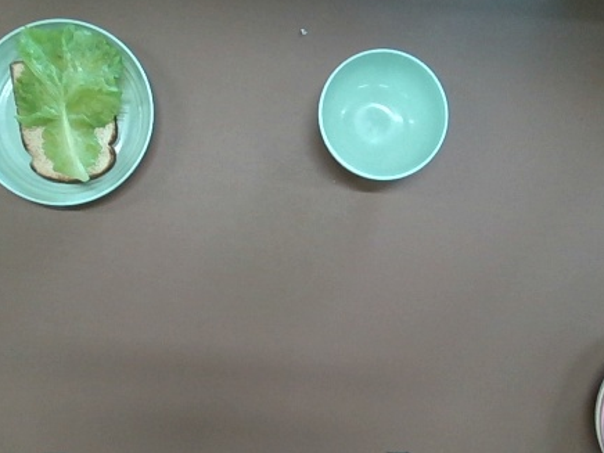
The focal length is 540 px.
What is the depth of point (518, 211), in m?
0.607
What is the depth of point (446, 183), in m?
0.604
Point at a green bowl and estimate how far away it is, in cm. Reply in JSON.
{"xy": [383, 103], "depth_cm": 58.1}
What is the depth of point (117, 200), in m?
0.599
